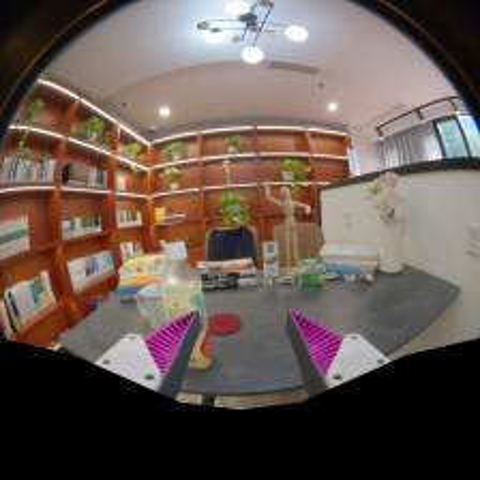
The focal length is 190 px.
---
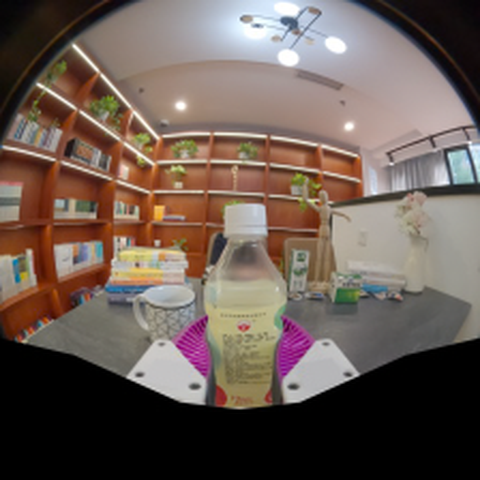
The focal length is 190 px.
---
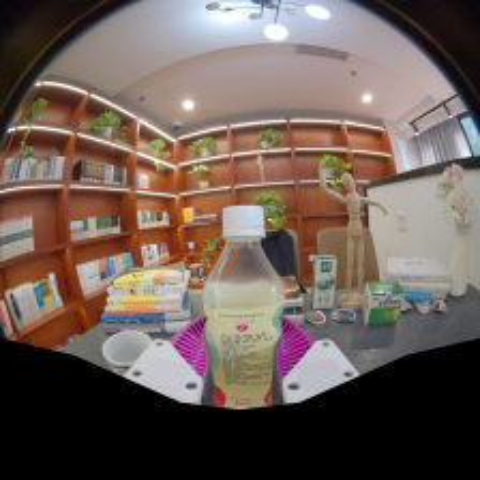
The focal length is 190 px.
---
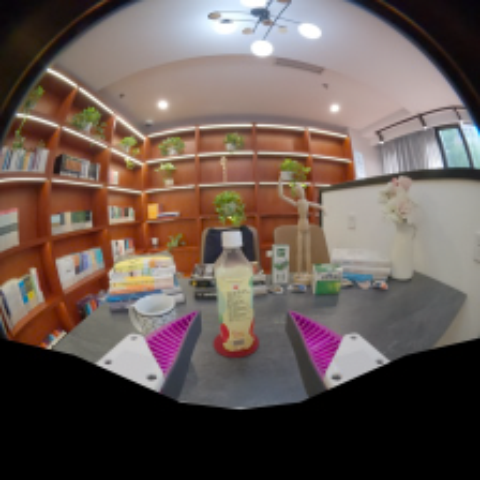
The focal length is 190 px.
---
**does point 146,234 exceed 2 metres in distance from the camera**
Yes.

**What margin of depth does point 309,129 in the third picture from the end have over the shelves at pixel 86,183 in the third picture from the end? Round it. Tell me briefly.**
Around 1.1 metres deeper.

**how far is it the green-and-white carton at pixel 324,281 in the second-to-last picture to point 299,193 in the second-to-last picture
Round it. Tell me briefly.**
approx 2.0 metres

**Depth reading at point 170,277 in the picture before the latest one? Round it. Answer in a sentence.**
I'd estimate 0.4 metres.

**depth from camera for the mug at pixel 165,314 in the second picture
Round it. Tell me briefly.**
Approximately 0.2 metres.

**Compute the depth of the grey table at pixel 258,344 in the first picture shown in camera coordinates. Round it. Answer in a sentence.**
It's roughly 0.3 metres from the lens.

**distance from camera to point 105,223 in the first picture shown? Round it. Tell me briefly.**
Close to 1.6 metres.

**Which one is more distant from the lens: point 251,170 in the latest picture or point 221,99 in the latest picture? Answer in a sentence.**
I think point 251,170 in the latest picture.

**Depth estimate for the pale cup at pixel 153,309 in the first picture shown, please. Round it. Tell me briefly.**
About 0.4 metres.

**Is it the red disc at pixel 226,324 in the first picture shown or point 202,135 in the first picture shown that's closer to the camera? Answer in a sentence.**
The red disc at pixel 226,324 in the first picture shown is in front.

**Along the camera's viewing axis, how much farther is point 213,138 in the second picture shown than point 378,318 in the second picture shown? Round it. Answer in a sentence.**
Depth difference is 2.0 metres.

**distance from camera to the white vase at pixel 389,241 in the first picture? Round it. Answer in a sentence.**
That's 0.5 metres.

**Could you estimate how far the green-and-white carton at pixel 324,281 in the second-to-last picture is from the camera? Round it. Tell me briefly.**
Roughly 0.4 metres from the viewpoint.

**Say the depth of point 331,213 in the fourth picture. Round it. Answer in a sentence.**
The depth is 1.4 metres.

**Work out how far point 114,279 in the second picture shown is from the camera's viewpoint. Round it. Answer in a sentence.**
The camera is 0.4 metres from point 114,279 in the second picture shown.

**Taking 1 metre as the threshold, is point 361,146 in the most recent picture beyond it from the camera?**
Yes.

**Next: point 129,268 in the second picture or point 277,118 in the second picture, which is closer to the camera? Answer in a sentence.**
That's point 129,268 in the second picture.

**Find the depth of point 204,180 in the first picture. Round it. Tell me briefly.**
Roughly 2.6 metres from the viewpoint.

